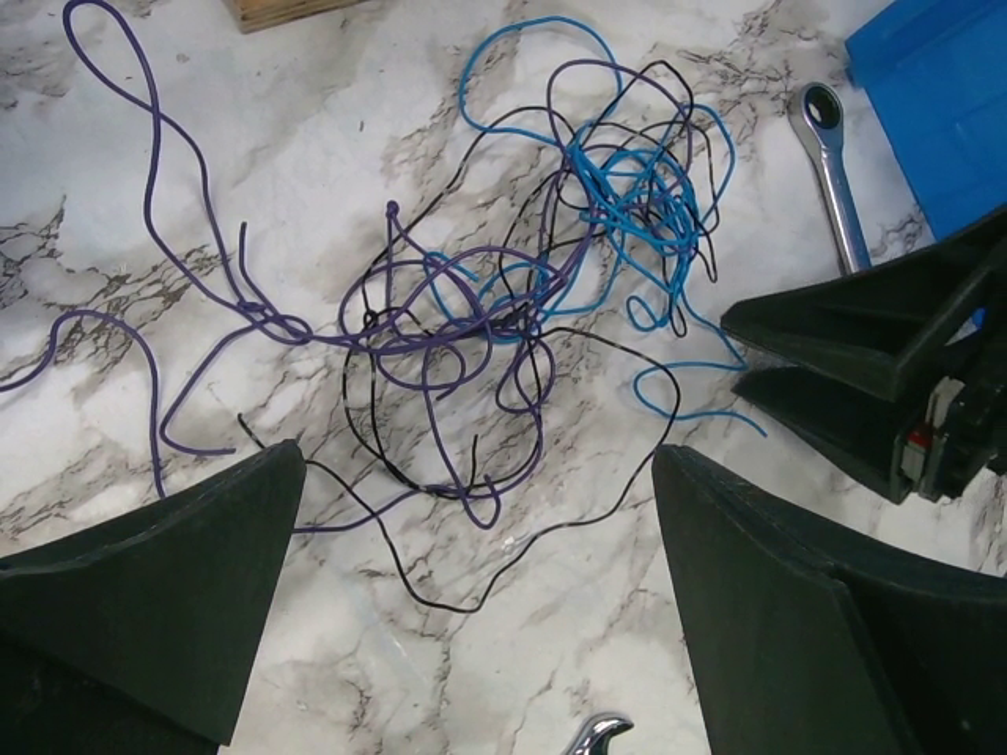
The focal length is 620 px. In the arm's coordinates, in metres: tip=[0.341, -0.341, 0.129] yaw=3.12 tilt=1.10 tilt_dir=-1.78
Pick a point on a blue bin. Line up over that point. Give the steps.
Blue bin: pixel (929, 62)
Going straight down, the gripper lands at: (400, 478)
Gap right in the picture ≈ 0.281 m
Gap up in the picture ≈ 0.233 m
Picture right, in the arm's axes = (cos(yaw), sin(yaw)) = (cos(3.12), sin(3.12)) = (-1.000, 0.022)
Picture up, in the arm's axes = (-sin(yaw), cos(yaw)) = (-0.022, -1.000)
Move = gap right × picture right + gap up × picture up = 0.281 × (-1.000, 0.022) + 0.233 × (-0.022, -1.000) = (-0.286, -0.227) m
Target = tip + move = (0.341, -0.341) + (-0.286, -0.227) = (0.055, -0.568) m
Distance to move = √((-0.286)² + (-0.227)²) = 0.365 m
Lined up to begin with (within 0.02 m)? 0.365 ≥ 0.02, so no
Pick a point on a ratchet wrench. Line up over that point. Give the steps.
Ratchet wrench: pixel (815, 110)
Going straight down, the gripper lands at: (400, 478)
Gap right in the picture ≈ 0.228 m
Gap up in the picture ≈ 0.211 m
Picture right, in the arm's axes = (cos(yaw), sin(yaw)) = (cos(3.12), sin(3.12)) = (-1.000, 0.022)
Picture up, in the arm's axes = (-sin(yaw), cos(yaw)) = (-0.022, -1.000)
Move = gap right × picture right + gap up × picture up = 0.228 × (-1.000, 0.022) + 0.211 × (-0.022, -1.000) = (-0.233, -0.206) m
Target = tip + move = (0.341, -0.341) + (-0.233, -0.206) = (0.108, -0.547) m
Distance to move = √((-0.233)² + (-0.206)²) = 0.311 m
Lined up to begin with (within 0.02 m)? 0.311 ≥ 0.02, so no
